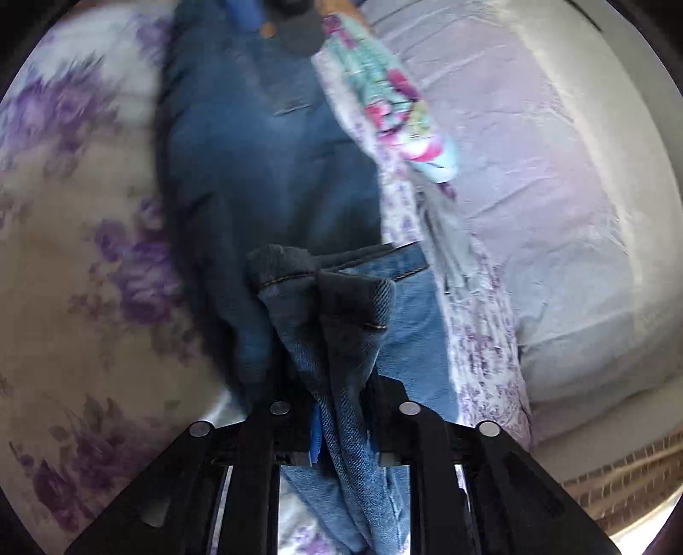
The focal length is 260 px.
Can you tell how far the point at 356,436 is from the camera? (in centimetres) -> 9
The point at 398,371 and the leg cuffs @ 329,299: which of them is farther from the lens? -> point at 398,371
I'm trying to tell which is farther from the camera, the jeans @ 256,150 or the point at 124,294. -> jeans @ 256,150
